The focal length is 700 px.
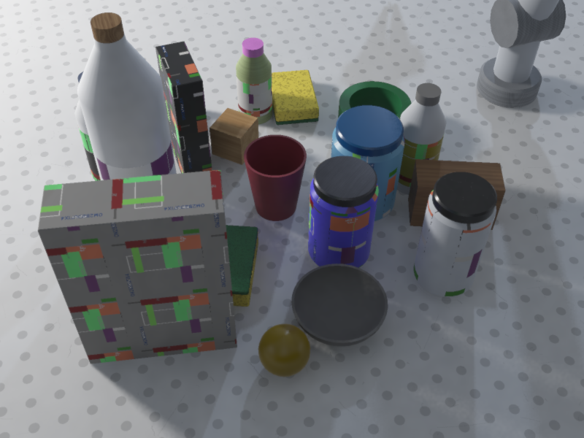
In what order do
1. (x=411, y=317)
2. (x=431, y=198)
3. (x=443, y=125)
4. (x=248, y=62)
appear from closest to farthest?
(x=431, y=198) → (x=411, y=317) → (x=443, y=125) → (x=248, y=62)

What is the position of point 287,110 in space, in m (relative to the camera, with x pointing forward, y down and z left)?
(1.042, -0.161, 0.006)

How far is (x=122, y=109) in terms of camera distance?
28.04 inches

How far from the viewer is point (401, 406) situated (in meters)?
0.751

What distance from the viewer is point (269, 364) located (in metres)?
0.743

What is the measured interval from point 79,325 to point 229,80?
1.761 ft

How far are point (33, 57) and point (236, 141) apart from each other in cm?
43.7

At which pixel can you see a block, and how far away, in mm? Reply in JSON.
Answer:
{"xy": [233, 135], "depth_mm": 966}

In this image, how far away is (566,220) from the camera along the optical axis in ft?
3.058

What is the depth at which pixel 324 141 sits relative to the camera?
1.034m

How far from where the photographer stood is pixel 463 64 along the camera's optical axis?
1164mm

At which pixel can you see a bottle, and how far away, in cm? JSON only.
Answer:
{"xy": [254, 81], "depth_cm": 99.9}

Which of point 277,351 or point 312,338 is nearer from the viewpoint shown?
point 277,351

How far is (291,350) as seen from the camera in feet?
2.417

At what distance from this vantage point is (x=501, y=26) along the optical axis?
1.021 m

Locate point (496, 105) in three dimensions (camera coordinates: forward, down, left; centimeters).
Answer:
(109.3, -17.6, -31.7)

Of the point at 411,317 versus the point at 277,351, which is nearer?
the point at 277,351

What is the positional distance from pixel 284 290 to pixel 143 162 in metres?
0.229

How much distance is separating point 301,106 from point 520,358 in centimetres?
47.8
